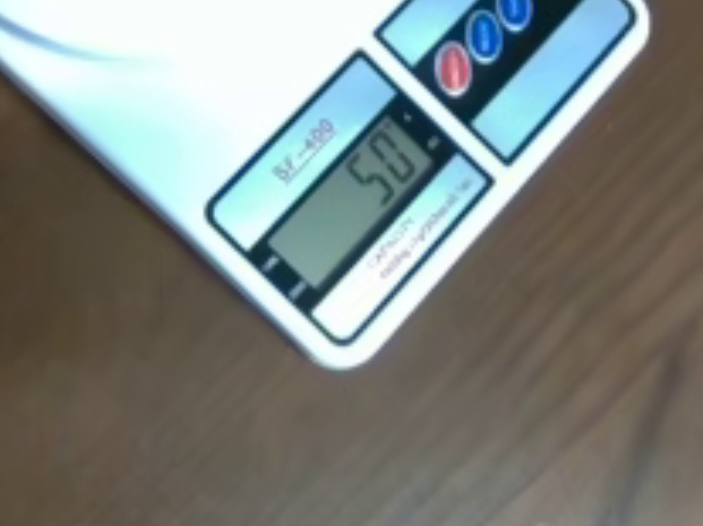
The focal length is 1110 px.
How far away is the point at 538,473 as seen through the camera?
0.326m

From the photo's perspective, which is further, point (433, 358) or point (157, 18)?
point (433, 358)

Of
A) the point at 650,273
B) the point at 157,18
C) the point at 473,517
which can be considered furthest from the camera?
the point at 650,273

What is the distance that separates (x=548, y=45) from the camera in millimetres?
335

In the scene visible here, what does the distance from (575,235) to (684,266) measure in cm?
3.6

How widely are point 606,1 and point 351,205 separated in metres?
0.105

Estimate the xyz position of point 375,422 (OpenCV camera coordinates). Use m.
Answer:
(0.006, 0.046, 0.321)

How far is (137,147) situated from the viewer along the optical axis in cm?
30.2

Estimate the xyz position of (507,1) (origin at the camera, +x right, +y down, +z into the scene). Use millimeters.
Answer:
(47, -79, 333)

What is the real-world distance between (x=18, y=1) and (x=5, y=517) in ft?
0.460

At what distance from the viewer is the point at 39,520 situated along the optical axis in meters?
0.300

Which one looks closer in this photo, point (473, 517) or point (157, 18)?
point (157, 18)

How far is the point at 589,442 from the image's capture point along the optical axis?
331 millimetres

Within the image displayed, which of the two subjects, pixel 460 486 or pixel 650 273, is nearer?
pixel 460 486

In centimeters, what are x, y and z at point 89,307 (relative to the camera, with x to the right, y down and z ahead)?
(-7.5, 1.2, 31.4)

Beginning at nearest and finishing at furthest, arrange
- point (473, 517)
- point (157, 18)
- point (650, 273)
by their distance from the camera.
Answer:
point (157, 18), point (473, 517), point (650, 273)

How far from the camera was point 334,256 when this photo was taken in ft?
1.018

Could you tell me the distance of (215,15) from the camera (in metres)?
0.302

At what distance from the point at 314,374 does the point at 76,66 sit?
11.1cm

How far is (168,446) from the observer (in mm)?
310

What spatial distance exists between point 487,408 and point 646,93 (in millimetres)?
115

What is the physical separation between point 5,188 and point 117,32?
59 mm

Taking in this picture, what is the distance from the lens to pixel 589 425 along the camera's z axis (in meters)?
0.332
